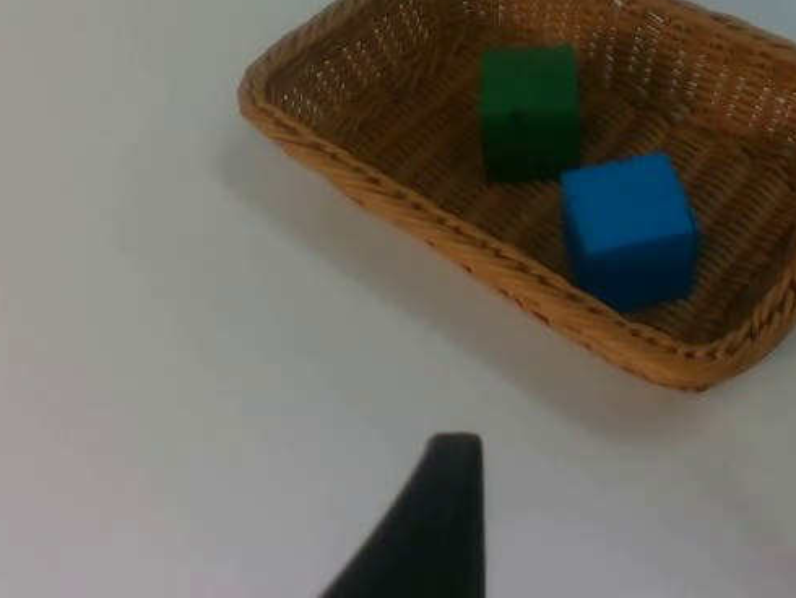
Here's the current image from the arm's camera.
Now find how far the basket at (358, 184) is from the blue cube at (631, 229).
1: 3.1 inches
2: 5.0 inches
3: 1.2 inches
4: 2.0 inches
2
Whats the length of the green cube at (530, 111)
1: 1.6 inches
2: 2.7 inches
2
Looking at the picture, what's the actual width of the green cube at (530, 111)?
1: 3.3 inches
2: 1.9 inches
2
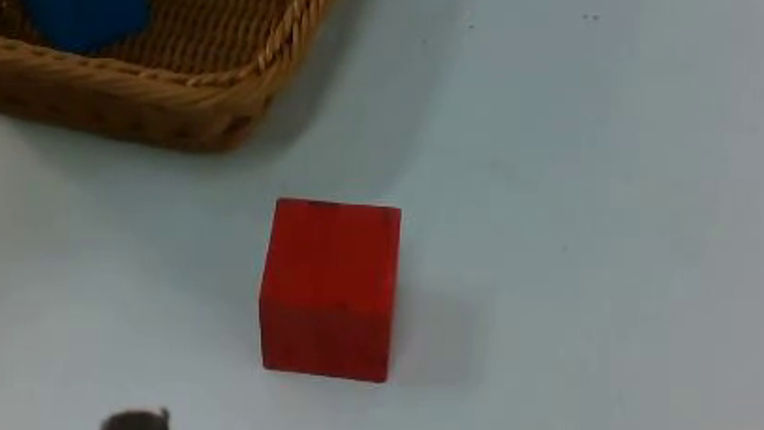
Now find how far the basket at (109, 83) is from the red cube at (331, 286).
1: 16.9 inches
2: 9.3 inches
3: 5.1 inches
3
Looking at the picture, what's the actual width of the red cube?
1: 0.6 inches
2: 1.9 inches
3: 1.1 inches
2
